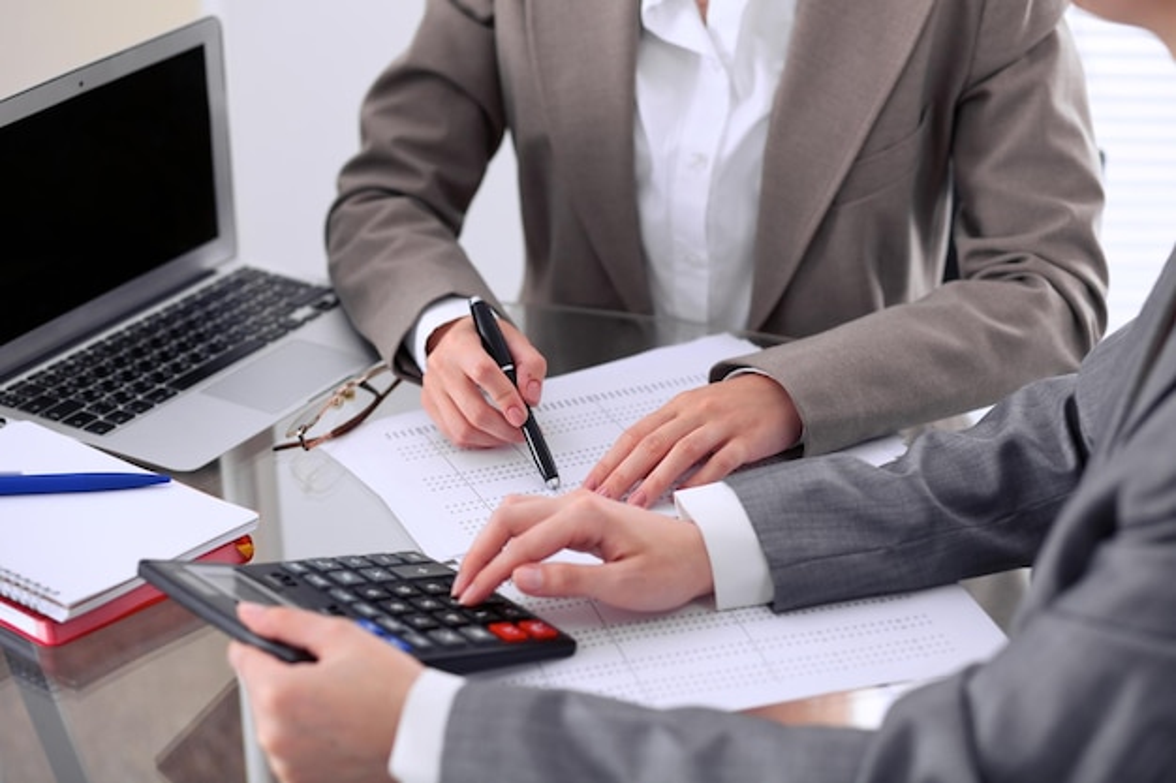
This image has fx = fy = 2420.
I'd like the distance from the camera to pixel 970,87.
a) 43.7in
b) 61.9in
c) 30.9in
b
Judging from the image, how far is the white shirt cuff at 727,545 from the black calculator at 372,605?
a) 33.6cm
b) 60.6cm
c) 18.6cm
c
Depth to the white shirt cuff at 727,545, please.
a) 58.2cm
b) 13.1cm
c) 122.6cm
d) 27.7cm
c
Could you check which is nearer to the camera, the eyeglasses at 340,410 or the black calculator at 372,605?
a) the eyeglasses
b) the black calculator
b
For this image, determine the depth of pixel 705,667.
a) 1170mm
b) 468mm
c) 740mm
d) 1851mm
a
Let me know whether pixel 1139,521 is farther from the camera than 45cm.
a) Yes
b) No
a
